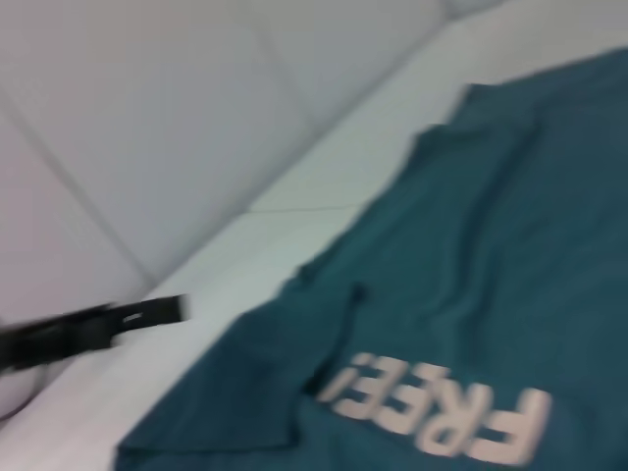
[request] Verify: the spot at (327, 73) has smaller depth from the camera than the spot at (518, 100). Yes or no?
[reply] No.
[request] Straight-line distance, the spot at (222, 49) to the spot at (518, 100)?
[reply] 49.8 cm.
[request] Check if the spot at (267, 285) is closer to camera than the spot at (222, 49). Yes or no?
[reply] Yes.
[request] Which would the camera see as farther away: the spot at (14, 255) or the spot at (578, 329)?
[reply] The spot at (14, 255).
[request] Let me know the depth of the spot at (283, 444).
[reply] 41.5 cm.
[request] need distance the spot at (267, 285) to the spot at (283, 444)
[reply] 26.8 cm.
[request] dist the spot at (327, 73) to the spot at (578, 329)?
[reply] 81.2 cm.
